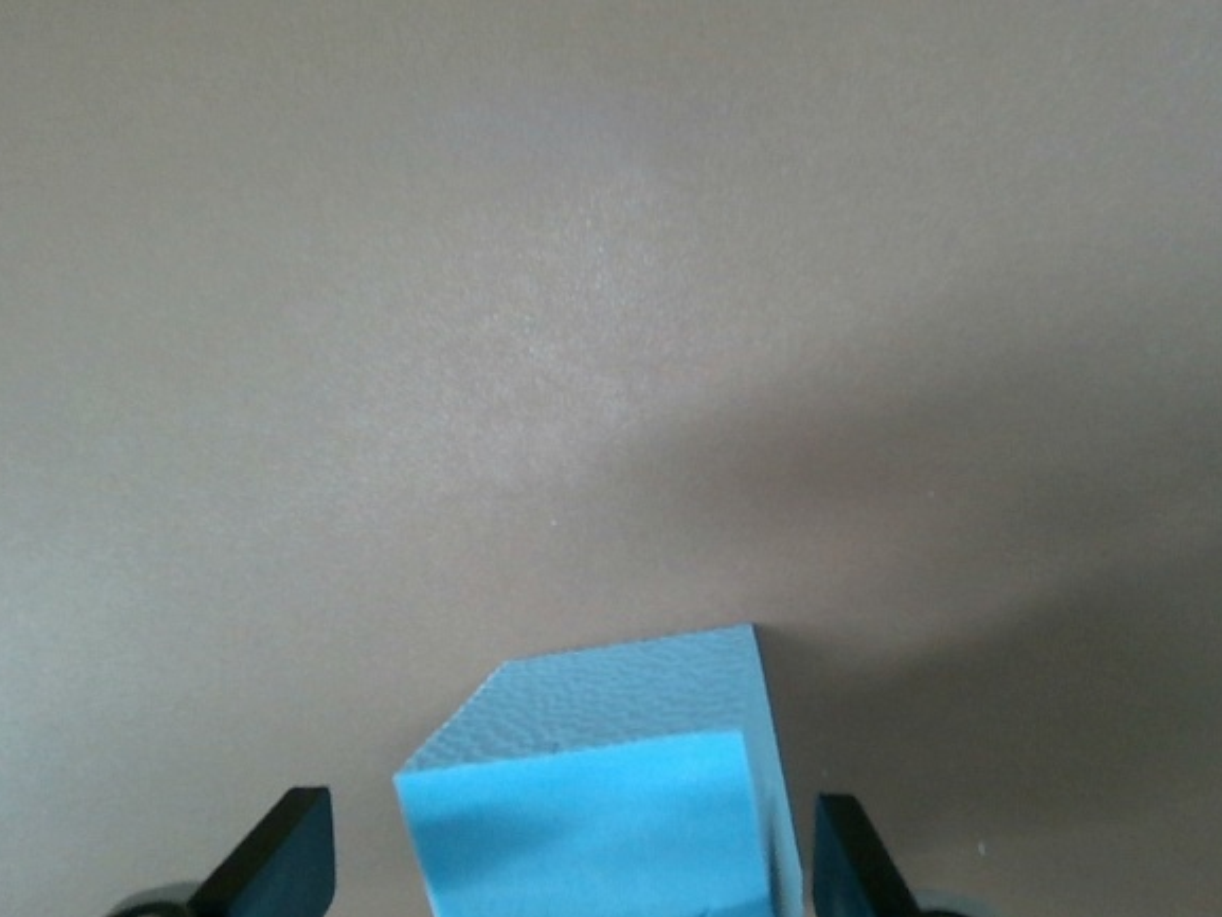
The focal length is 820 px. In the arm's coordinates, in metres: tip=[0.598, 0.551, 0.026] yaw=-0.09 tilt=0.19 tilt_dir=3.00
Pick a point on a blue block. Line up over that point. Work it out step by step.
Blue block: pixel (598, 805)
Spot straight below the gripper: (580, 809)
Gap right in the image ≈ 0.012 m
Gap up in the image ≈ 0.019 m
Image right, in the arm's axes = (cos(yaw), sin(yaw)) = (cos(-0.09), sin(-0.09)) = (0.996, -0.090)
Image up, in the arm's axes = (-sin(yaw), cos(yaw)) = (0.090, 0.996)
Move = gap right × image right + gap up × image up = 0.012 × (0.996, -0.090) + 0.019 × (0.090, 0.996) = (0.014, 0.018) m
New position = tip + move = (0.598, 0.551) + (0.014, 0.018) = (0.612, 0.569) m
Length of the move = √(0.014² + 0.018²) = 0.023 m
Lined up to begin with (within 0.02 m)? 0.023 ≥ 0.02, so no
